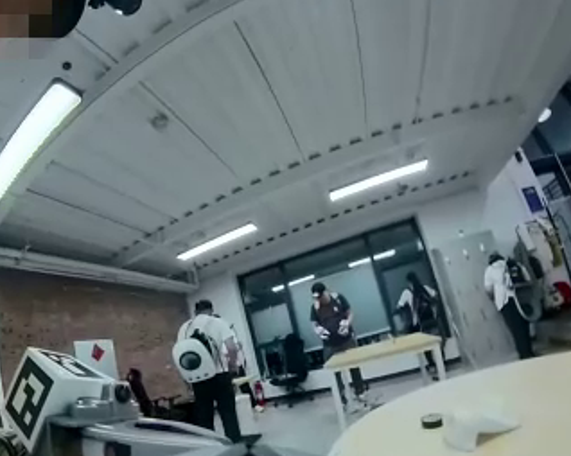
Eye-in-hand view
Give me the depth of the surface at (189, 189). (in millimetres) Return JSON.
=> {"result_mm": 3063}
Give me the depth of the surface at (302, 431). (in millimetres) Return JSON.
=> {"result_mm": 2460}
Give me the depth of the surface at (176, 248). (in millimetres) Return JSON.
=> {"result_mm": 4135}
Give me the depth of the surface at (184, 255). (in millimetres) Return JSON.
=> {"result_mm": 3599}
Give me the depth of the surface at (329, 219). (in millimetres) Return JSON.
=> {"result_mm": 4975}
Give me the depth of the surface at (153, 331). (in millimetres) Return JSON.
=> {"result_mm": 3859}
